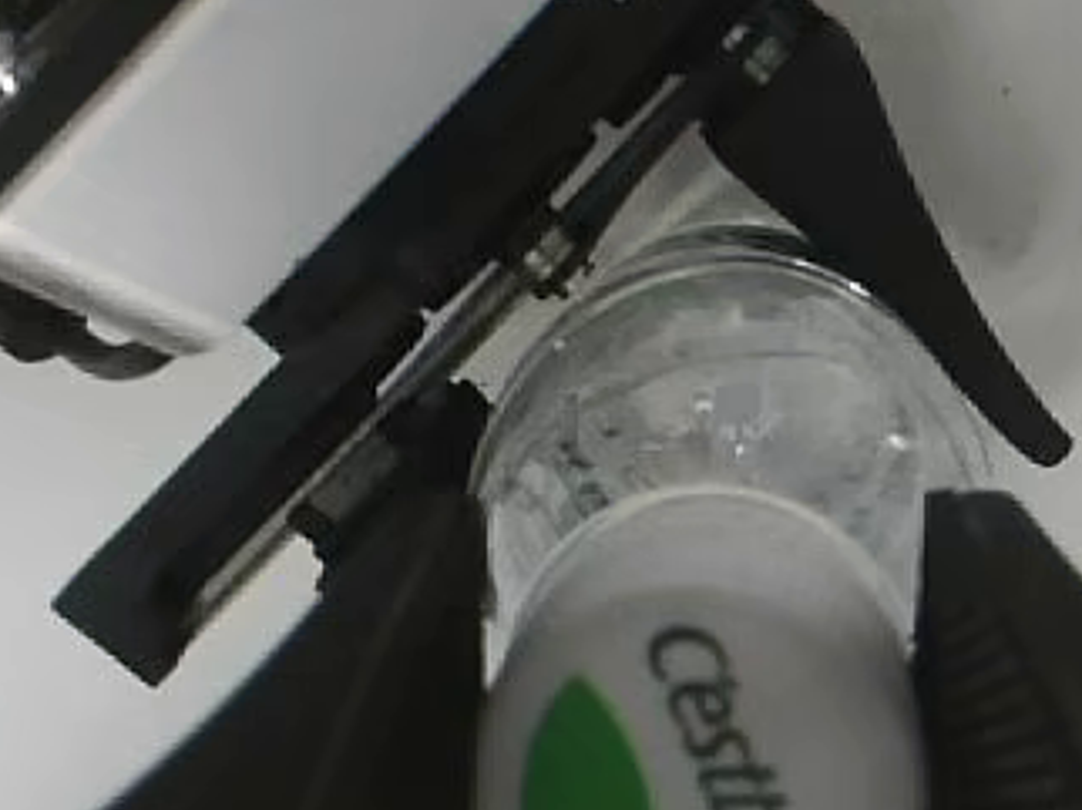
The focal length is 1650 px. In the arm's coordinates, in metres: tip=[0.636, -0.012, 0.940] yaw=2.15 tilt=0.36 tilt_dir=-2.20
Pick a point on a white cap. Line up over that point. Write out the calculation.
White cap: at (697, 794)
Spot straight below the gripper: (709, 616)
Offset right in the image: about 0.001 m
Offset up in the image: about -0.007 m
Image right, in the arm's axes = (cos(yaw), sin(yaw)) = (cos(2.15), sin(2.15)) = (-0.547, 0.837)
Image up, in the arm's axes = (-sin(yaw), cos(yaw)) = (-0.837, -0.547)
Move = offset right * image right + offset up * image up = 0.001 * (-0.547, 0.837) + (-0.007) * (-0.837, -0.547) = (0.005, 0.005) m
New position = tip + move = (0.636, -0.012) + (0.005, 0.005) = (0.641, -0.007) m
Distance to move = sqrt(0.005^2 + 0.005^2) = 0.007 m
Lined up before moving (within 0.02 m)? 0.007 < 0.02, so yes
